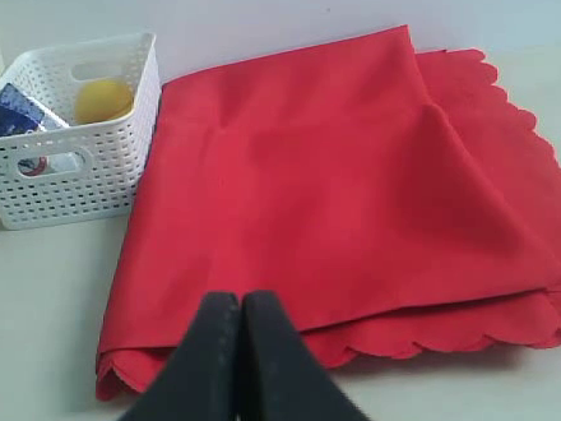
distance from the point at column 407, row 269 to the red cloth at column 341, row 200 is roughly 9.4 cm
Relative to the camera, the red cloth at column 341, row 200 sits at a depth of 47.9 cm.
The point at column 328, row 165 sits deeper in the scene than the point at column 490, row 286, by 14.5 cm.
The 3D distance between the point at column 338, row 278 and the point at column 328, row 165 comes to 14.2 cm.
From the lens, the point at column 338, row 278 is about 40.7 cm away.
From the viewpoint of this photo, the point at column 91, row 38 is 64.6 cm away.
